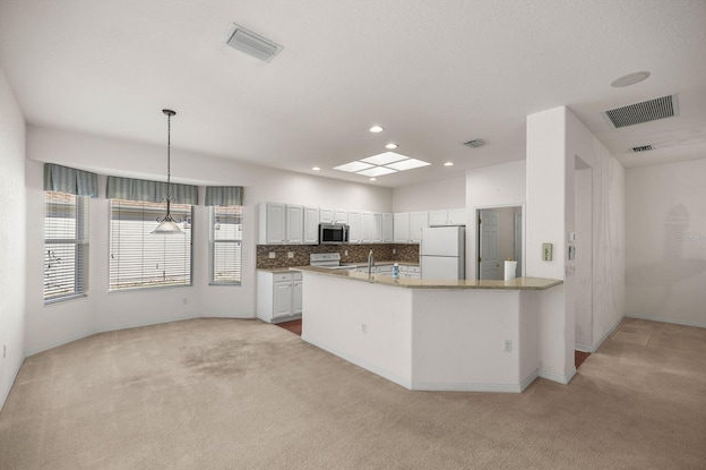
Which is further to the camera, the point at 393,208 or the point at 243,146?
the point at 393,208

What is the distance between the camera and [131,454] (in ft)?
7.32

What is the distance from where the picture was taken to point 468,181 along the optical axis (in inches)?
238

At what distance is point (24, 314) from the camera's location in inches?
157

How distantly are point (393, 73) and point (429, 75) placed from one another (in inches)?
11.9

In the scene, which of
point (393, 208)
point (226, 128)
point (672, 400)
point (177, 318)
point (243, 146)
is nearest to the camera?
point (672, 400)

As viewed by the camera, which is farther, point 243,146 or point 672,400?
point 243,146

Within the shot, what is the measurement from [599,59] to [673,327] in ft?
17.0

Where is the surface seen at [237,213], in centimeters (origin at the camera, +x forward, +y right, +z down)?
(606, -208, -38)

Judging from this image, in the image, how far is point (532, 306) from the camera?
3413 mm

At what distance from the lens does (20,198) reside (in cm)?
375

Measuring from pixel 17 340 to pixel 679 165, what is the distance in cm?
946

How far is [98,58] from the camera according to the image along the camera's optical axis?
259 cm

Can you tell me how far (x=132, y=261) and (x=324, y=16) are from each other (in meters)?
5.01

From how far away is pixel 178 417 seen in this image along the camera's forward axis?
2699mm

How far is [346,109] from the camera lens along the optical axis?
346cm

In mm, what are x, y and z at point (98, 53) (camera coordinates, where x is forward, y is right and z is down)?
(2523, -1886, -1343)

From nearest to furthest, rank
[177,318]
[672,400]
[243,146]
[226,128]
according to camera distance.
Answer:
[672,400]
[226,128]
[243,146]
[177,318]

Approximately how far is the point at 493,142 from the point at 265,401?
13.5 feet

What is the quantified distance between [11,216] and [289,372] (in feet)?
10.2

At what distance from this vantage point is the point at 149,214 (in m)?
5.55

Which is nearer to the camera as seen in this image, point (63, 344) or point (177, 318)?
point (63, 344)

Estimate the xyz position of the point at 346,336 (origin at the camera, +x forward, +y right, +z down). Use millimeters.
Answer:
(3990, -73, 1211)
